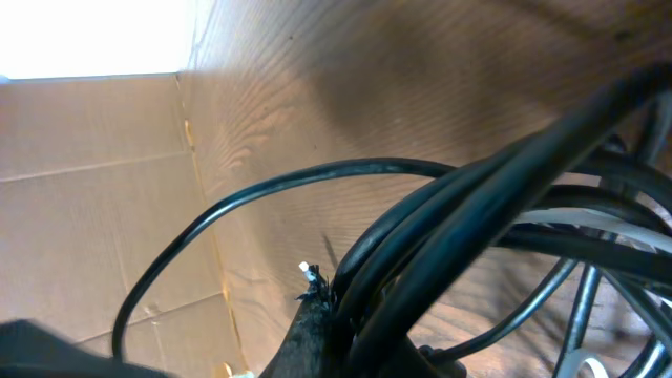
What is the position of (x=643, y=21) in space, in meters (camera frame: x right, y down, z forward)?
(0.086, -0.046, 0.094)

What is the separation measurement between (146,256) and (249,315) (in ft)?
1.03

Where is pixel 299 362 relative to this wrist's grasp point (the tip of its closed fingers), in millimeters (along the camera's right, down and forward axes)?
(-6, -3, -34)

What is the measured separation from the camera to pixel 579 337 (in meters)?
0.12

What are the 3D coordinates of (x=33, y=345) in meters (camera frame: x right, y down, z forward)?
(-0.115, 0.061, 0.130)

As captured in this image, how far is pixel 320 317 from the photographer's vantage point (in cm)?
7.7

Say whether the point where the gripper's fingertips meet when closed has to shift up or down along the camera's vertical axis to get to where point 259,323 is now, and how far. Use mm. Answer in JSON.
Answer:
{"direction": "down", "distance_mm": 215}

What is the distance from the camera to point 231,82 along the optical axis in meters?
0.47

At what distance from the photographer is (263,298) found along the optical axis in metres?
0.56

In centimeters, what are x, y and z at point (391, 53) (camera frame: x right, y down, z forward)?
(3.1, -7.3, 18.4)

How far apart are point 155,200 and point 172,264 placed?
0.532 ft

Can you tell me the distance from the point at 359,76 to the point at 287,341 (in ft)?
0.58

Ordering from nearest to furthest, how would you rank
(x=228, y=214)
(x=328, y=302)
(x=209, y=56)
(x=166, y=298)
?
(x=328, y=302)
(x=209, y=56)
(x=228, y=214)
(x=166, y=298)

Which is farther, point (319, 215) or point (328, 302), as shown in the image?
point (319, 215)

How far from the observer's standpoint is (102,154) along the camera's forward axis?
2.588 ft

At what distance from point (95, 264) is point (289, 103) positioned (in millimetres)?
708

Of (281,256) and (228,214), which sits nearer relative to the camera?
(281,256)

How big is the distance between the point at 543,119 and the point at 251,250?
1.632 ft

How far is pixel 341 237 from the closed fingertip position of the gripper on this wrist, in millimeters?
180

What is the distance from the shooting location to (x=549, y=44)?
0.378 ft

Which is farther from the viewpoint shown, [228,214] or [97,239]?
[97,239]

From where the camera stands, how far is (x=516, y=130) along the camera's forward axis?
0.431ft

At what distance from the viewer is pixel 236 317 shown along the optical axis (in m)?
0.85

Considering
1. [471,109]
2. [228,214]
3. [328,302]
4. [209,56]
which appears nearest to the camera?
[328,302]

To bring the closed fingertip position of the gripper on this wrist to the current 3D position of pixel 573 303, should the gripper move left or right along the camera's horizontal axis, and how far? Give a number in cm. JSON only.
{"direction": "right", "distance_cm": 9.0}

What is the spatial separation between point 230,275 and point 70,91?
1.836 feet

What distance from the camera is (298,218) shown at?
34.7cm
